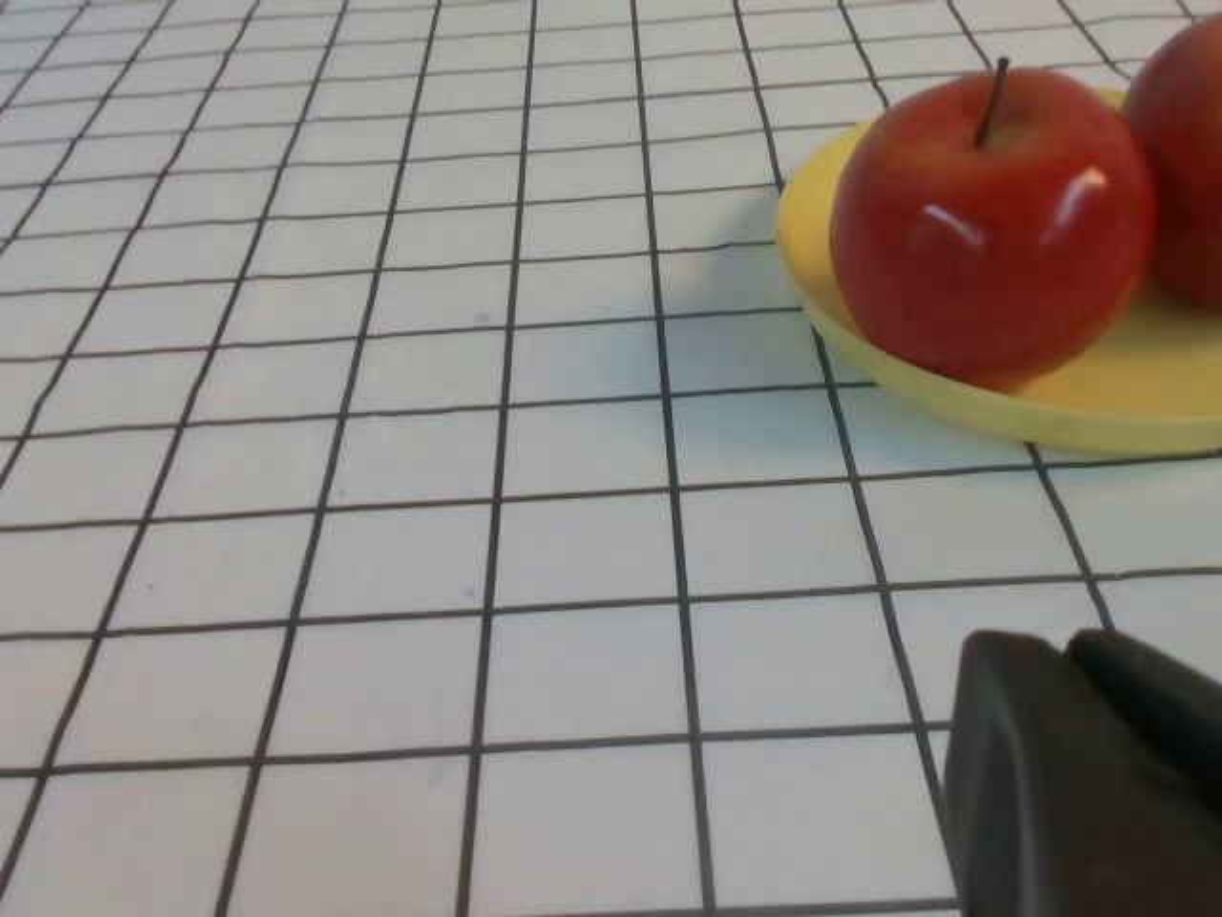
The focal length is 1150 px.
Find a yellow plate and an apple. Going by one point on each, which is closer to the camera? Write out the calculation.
Yellow plate: at (1142, 392), depth ≈ 32.2 cm
Apple: at (990, 228), depth ≈ 28.1 cm
Depths: 28.1 < 32.2
Answer: apple
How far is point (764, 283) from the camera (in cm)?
38.1
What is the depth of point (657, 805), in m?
0.243
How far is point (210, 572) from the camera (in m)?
0.305
